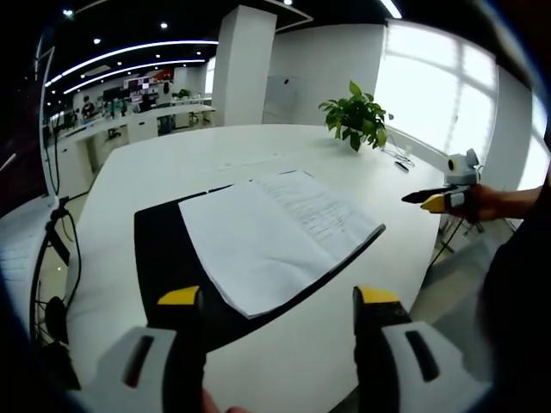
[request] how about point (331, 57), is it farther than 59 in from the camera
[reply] Yes
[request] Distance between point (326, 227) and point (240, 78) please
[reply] Roughly 113.0 in in a straight line.
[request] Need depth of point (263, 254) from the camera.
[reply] Maybe 11.0 in.
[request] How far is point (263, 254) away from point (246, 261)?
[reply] The distance is about 1.1 in.
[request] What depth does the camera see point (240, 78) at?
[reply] Its depth is about 89.3 in.
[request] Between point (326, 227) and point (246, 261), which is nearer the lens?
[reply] Should be point (246, 261).
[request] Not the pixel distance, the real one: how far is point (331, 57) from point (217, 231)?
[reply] It's about 124.2 in.
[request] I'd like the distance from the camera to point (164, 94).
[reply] 117.1 in or so.
